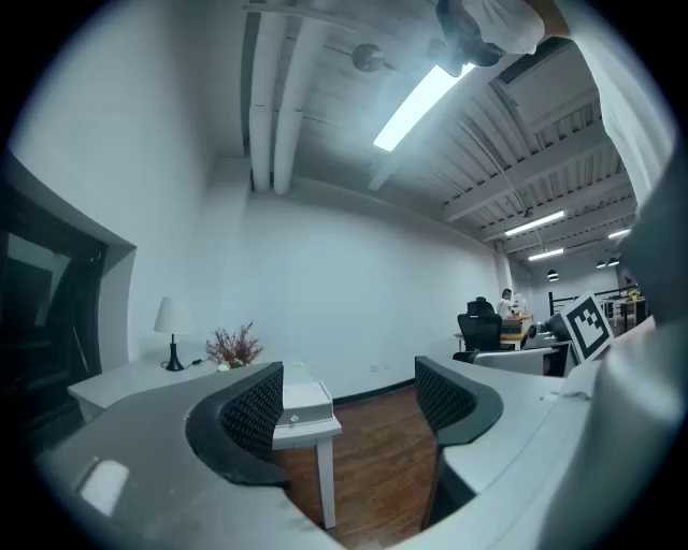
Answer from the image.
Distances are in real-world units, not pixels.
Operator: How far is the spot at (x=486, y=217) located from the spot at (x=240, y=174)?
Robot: 4.17 meters
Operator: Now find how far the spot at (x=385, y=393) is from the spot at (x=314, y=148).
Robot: 2.96 meters
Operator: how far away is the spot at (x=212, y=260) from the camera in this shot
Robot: 1.09 meters
